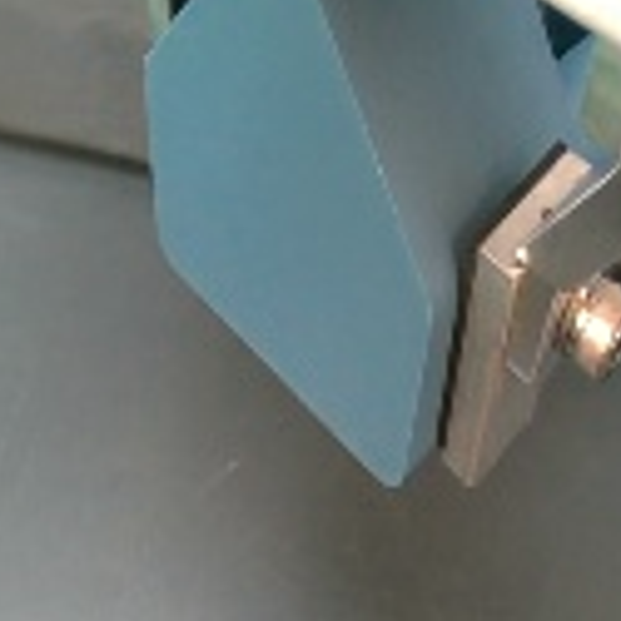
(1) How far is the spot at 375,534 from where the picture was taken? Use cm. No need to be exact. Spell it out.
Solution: twenty-four centimetres
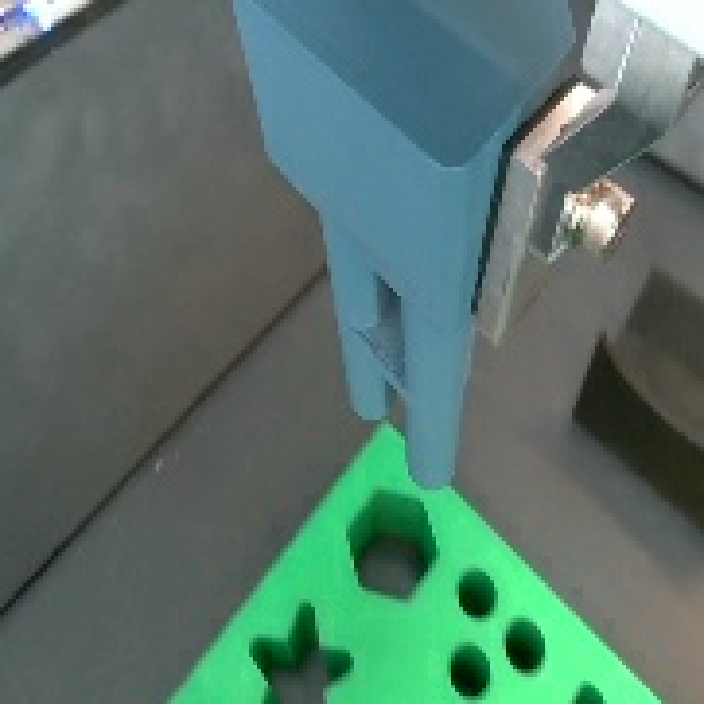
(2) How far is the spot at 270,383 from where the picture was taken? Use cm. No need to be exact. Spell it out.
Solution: forty-seven centimetres
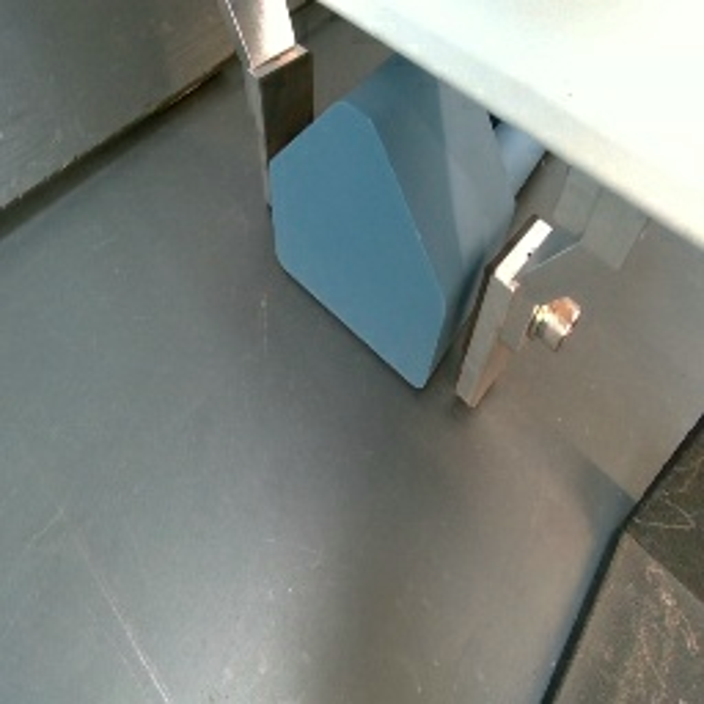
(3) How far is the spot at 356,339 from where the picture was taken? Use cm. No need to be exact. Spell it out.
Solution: fourteen centimetres
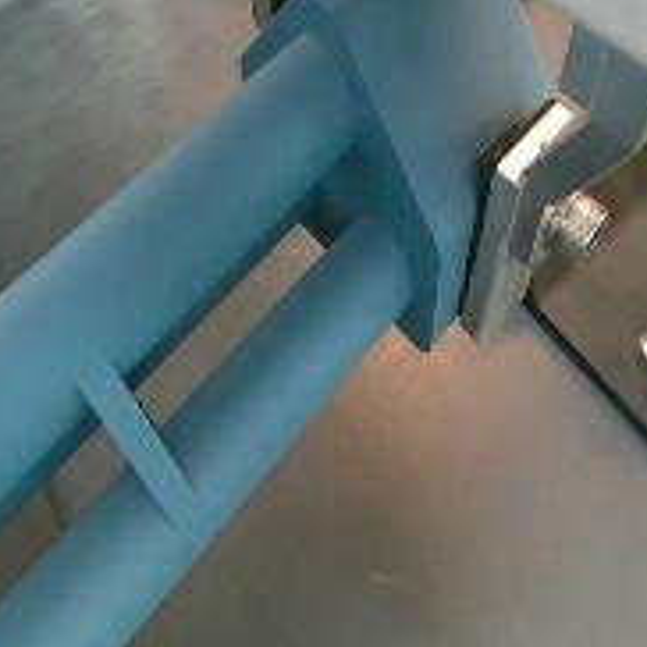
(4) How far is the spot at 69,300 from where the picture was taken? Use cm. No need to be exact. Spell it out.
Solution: nine centimetres
